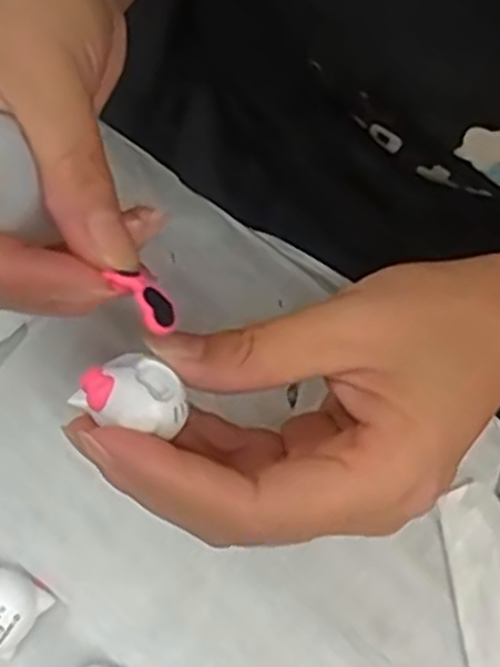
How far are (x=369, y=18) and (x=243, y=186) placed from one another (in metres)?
0.150

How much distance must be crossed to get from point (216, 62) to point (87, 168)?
0.671 ft

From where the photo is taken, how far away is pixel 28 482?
262 mm

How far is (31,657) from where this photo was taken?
0.839 feet

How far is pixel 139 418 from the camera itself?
188mm

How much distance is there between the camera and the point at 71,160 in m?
0.183

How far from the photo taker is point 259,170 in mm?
398

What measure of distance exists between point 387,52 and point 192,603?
0.624 ft

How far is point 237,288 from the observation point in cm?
28.2

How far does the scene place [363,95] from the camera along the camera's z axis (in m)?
0.294

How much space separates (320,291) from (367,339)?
8.2cm

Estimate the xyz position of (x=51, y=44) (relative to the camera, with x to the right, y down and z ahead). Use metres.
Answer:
(-0.048, -0.070, 0.190)

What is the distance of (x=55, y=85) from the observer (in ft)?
0.614

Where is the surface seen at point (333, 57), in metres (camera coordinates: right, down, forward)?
(0.029, -0.100, 0.290)

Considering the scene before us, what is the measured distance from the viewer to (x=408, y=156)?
1.034ft

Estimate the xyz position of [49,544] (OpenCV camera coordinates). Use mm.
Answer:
(-65, 68, 260)
